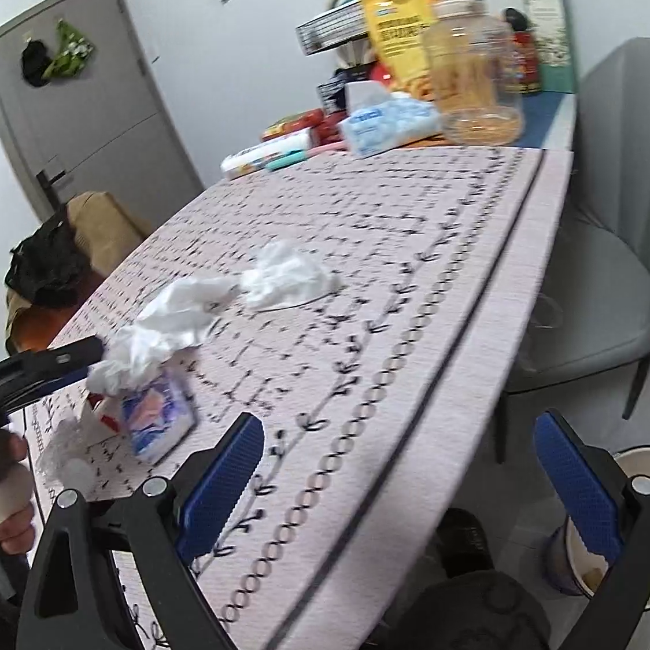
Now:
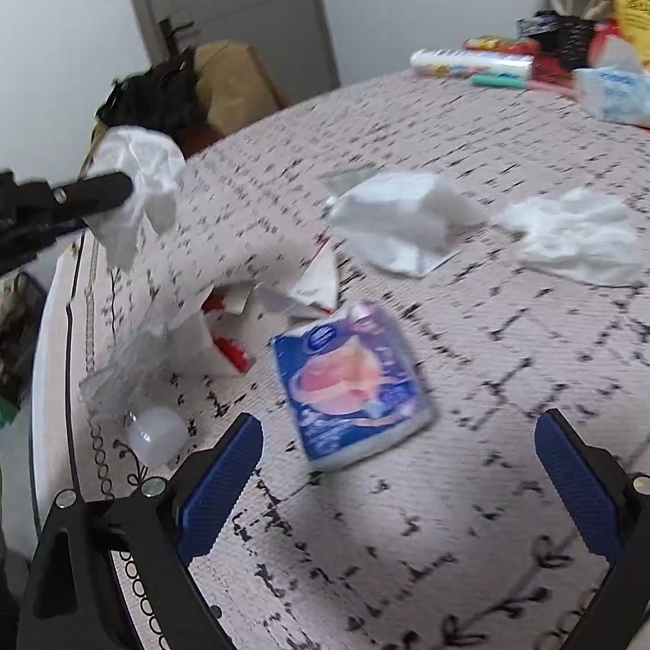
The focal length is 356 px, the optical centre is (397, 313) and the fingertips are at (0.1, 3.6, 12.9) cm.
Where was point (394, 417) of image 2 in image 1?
[168, 423]
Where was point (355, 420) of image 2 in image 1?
[150, 429]
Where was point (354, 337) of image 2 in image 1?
[152, 388]
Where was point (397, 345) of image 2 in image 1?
[175, 386]
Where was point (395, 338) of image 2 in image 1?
[175, 383]
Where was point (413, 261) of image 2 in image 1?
[191, 337]
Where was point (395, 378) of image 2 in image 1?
[168, 402]
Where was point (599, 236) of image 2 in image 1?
[282, 270]
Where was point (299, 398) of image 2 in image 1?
[131, 428]
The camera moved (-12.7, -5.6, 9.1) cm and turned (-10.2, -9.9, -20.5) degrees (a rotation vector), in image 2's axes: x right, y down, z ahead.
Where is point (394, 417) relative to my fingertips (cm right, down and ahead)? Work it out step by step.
In image 1: (168, 423)
Lens distortion: too large to triangulate
Depth by eye ≈ 13.4 cm
Right of the camera ≈ -0.1 cm
Down from the camera ≈ 4.1 cm
Offset = (right, down, depth) - fingertips = (-0.1, 4.1, 13.4) - (0.1, 3.6, 12.9) = (-0.2, 0.5, 0.5) cm
If I closed now, would that point be between the fingertips? yes
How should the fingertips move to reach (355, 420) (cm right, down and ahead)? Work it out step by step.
In image 1: (150, 429)
Lens distortion: significant, but it mostly cancels in the depth
With the camera's turn undone = (150, 429) rotated by (10.2, 9.9, 20.5) degrees = (224, 284)
Disparity in y = 284 - 420 = -136 px
Pixels from centre = 284 - 313 = -29 px
Depth = (focal length × move down - pixels from centre × move ahead) / disparity = (356 × (-5.6) - (-29) × 9.1) / (-136) = (-1993.6 - (-263.9)) / (-136) = -1729.7 / (-136) = 12.7 cm
Right of the camera ≈ -1.6 cm
Down from the camera ≈ 4.0 cm
Offset = (right, down, depth) - fingertips = (-1.6, 4.0, 12.7) - (0.1, 3.6, 12.9) = (-1.7, 0.4, -0.2) cm
If I closed now, would that point be between the fingertips? yes
